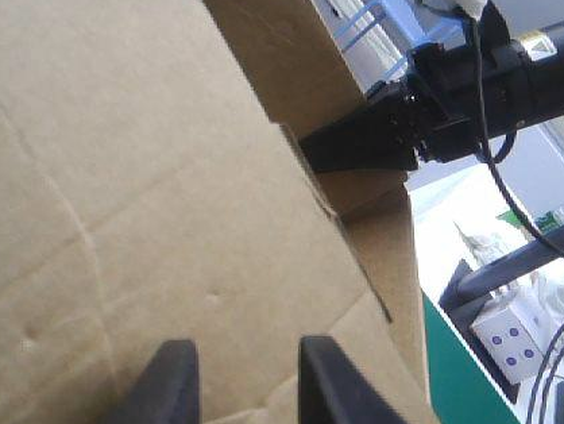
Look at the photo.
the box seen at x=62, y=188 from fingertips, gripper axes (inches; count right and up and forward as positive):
-1.3, 1.3, 0.5
